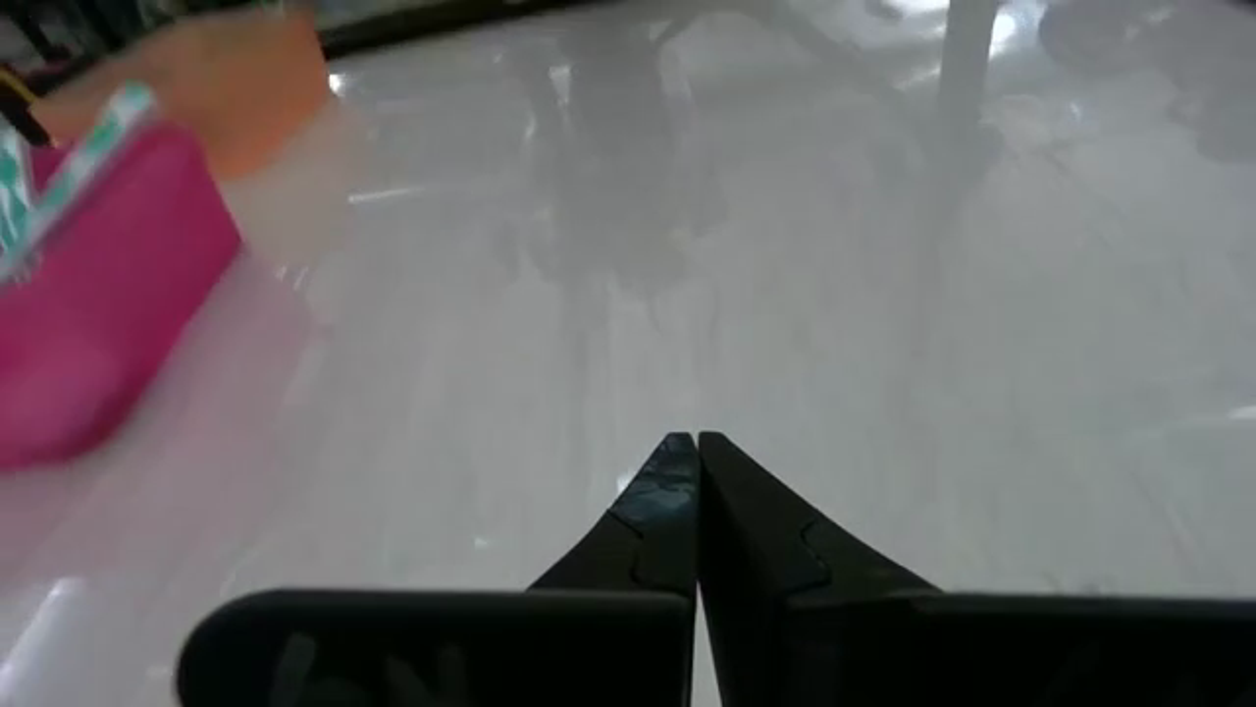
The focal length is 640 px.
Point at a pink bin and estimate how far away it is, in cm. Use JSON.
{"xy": [142, 246], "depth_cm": 30.3}
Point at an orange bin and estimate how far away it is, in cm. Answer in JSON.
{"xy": [267, 85], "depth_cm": 48.4}
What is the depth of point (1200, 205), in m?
0.250
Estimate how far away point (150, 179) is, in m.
0.314
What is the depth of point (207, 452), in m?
0.257
